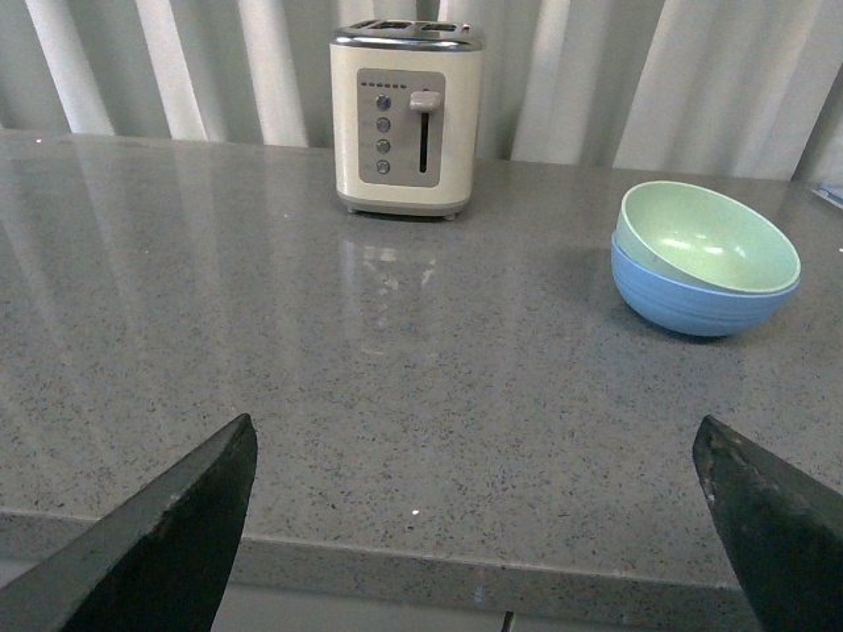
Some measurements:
Tell me the sideways offset of the blue bowl near [692, 310] relative to the end effector. I need it in m. A rough figure will do. Right by 0.18 m.
Tell me the sideways offset of the green bowl near [689, 233] relative to the end effector. I need it in m. A rough figure will do. Right by 0.22 m.
How far in front of the end effector tip, along its axis, is the blue bowl near [692, 310]? I need it in m. A rough figure will do. 0.24 m.
How far does the TCP still need to travel forward to reach the level of the green bowl near [689, 233]? I need it in m. A rough figure will do. 0.35 m.
